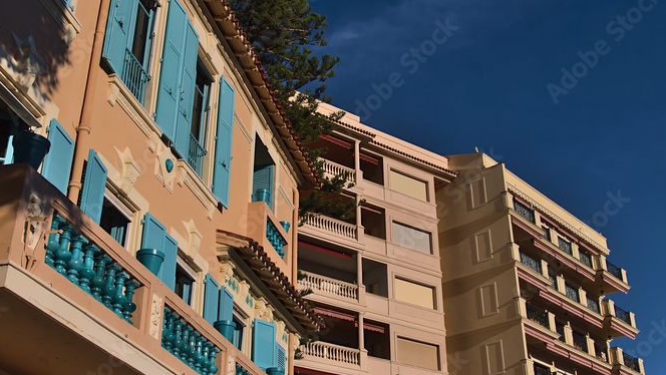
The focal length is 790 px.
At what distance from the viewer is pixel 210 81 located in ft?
48.0

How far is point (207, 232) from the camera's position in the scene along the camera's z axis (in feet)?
44.0

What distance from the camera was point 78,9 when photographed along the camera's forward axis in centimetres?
1017

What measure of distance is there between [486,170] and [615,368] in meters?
13.1

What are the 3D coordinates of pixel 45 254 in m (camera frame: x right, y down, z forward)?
(-2.48, 0.58, 6.86)

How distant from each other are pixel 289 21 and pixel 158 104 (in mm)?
14180

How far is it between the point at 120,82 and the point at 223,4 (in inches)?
170

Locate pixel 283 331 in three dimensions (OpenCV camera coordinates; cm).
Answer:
(-104, 300, 1657)

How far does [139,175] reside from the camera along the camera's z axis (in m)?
11.1

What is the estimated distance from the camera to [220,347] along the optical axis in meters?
10.5

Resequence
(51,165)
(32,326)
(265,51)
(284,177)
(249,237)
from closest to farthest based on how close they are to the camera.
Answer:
(32,326) → (51,165) → (249,237) → (284,177) → (265,51)

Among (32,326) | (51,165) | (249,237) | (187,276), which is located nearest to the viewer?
(32,326)

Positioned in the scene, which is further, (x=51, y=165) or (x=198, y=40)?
(x=198, y=40)

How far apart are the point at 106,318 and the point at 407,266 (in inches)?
1157

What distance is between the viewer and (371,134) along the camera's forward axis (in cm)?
3797

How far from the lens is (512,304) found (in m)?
36.5

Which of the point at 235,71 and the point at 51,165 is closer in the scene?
the point at 51,165

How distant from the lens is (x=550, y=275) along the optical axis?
42.1 m

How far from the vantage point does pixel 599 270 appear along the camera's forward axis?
45.1 m

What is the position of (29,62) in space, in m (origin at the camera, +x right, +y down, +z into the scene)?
(-3.37, -1.39, 8.81)

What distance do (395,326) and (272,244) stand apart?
60.4ft

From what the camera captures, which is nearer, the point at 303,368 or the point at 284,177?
the point at 284,177

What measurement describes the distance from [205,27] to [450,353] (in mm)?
26913
